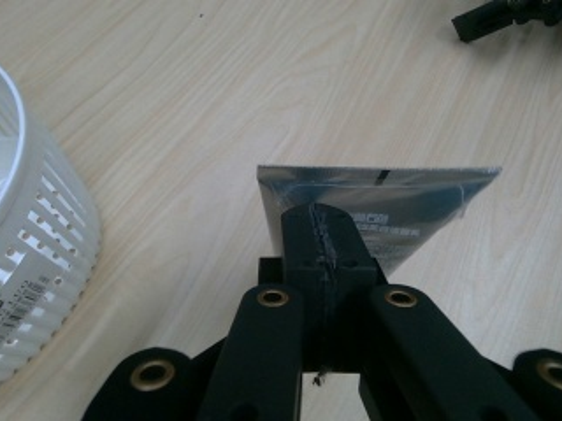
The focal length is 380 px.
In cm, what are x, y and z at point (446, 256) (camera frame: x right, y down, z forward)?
(10.5, 2.9, 24.0)

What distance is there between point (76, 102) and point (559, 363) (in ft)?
1.001

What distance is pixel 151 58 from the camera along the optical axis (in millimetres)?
295

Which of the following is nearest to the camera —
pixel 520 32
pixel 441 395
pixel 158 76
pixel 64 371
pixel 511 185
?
pixel 441 395

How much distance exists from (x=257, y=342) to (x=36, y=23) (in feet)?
1.170

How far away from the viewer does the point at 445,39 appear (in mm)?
327

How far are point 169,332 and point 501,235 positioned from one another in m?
0.216

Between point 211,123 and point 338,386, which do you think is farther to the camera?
point 211,123

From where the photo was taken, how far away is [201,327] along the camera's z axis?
213mm

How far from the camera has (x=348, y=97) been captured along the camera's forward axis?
292 millimetres

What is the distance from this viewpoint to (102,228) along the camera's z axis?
0.233 m

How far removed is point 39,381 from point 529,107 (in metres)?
0.378

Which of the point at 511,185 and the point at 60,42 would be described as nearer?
the point at 511,185

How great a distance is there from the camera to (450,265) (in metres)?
0.238

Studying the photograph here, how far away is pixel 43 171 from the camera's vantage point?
0.154m

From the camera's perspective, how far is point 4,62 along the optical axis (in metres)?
0.285

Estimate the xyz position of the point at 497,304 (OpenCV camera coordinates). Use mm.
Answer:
(131, 57, 229)
